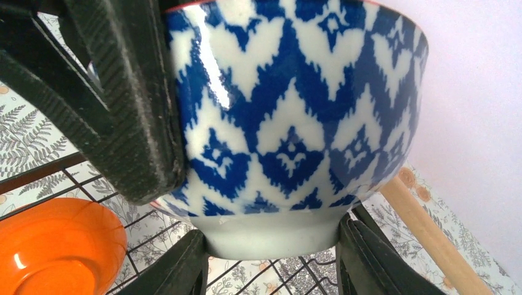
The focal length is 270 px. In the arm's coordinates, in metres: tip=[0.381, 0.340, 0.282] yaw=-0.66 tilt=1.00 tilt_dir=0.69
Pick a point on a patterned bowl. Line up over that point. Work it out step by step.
Patterned bowl: at (289, 123)
Spot straight below the gripper: (267, 243)
Offset right in the picture ≈ -0.013 m (measured parallel to the ground, though from here the point appears right of the landing spot)
Offset up in the picture ≈ 0.014 m
Picture right, in the arm's axes = (cos(yaw), sin(yaw)) = (cos(-0.66), sin(-0.66)) = (0.790, -0.613)
Picture up, in the arm's axes = (-sin(yaw), cos(yaw)) = (0.613, 0.790)
Move = offset right · picture right + offset up · picture up = -0.013 · (0.790, -0.613) + 0.014 · (0.613, 0.790) = (-0.002, 0.019) m
Goal = tip + move = (0.381, 0.340) + (-0.002, 0.019) = (0.379, 0.359) m
Distance to move = √((-0.002)² + 0.019²) = 0.019 m
Lined up before moving (within 0.02 m)? 0.019 < 0.02, so yes
